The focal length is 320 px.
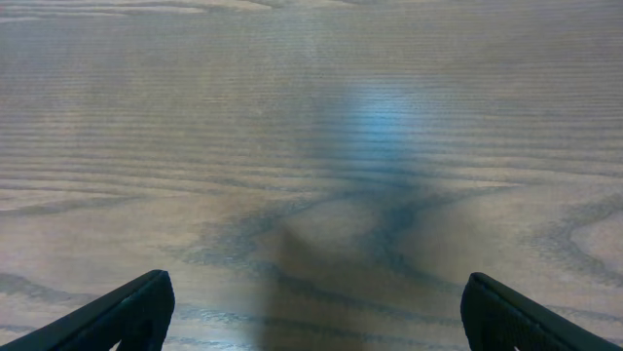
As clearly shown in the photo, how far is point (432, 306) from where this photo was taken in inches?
7.05

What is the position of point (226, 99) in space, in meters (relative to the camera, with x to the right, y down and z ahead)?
(-0.068, -0.059, 0.245)

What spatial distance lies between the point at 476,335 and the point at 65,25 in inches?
15.27

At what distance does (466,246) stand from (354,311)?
0.079 meters

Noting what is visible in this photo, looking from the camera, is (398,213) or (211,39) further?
(211,39)

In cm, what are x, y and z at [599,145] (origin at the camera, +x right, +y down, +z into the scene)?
(19.5, -2.1, 21.4)

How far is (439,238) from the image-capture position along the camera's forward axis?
0.637 feet

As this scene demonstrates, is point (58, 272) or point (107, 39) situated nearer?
point (58, 272)

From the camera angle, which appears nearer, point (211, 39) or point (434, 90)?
point (434, 90)

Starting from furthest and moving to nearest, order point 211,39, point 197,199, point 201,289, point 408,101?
point 211,39, point 408,101, point 197,199, point 201,289

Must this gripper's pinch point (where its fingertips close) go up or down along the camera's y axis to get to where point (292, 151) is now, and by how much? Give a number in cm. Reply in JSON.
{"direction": "up", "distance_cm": 5.1}

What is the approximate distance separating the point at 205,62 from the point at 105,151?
10.4 centimetres

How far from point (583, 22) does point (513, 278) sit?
22.9cm

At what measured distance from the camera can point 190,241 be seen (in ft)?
0.660

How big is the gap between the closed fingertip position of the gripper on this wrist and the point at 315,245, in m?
0.102

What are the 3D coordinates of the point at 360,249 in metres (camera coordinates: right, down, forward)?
(0.029, 0.045, 0.194)

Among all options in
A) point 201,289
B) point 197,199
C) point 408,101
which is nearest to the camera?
point 201,289

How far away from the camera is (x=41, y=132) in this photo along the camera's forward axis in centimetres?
24.2

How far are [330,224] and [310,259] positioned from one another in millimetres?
25

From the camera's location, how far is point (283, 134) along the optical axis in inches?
9.06

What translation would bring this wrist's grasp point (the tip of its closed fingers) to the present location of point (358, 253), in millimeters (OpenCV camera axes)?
(28, 14, 98)

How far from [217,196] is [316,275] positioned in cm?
8.4

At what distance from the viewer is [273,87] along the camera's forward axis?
0.813 ft

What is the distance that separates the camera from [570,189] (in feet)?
0.665

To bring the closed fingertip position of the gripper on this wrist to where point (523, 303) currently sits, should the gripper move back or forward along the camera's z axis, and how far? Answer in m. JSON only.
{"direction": "back", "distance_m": 0.023}

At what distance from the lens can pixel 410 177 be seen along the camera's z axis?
0.211 metres

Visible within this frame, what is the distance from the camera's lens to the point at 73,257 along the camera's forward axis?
0.200 meters
